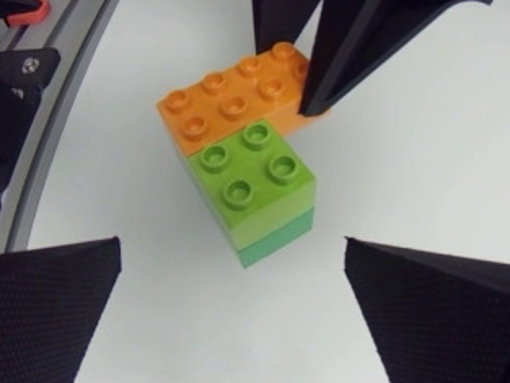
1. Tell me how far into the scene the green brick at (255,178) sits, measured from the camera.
About 12 centimeters from the camera.
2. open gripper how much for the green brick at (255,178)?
Just about 3 centimeters.
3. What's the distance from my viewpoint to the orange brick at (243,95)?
It's 14 centimeters away.
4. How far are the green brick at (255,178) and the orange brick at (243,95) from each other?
Somewhere around 4 centimeters.
